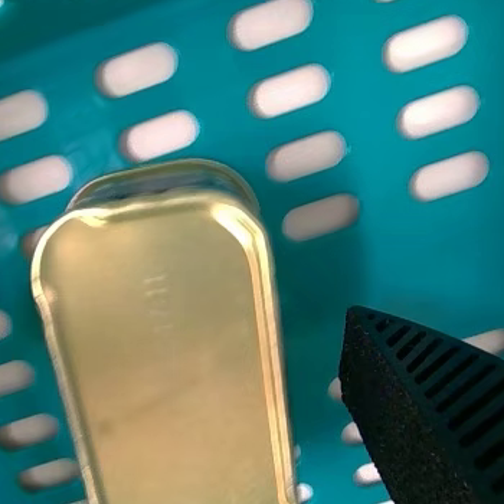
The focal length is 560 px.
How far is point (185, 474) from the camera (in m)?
0.13
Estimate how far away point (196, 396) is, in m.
0.12
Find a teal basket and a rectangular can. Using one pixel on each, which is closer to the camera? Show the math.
Teal basket: at (481, 209), depth ≈ 16.5 cm
Rectangular can: at (156, 295), depth ≈ 11.7 cm
Compare the depths: 11.7 < 16.5
Closer to the camera: rectangular can
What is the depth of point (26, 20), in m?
0.14
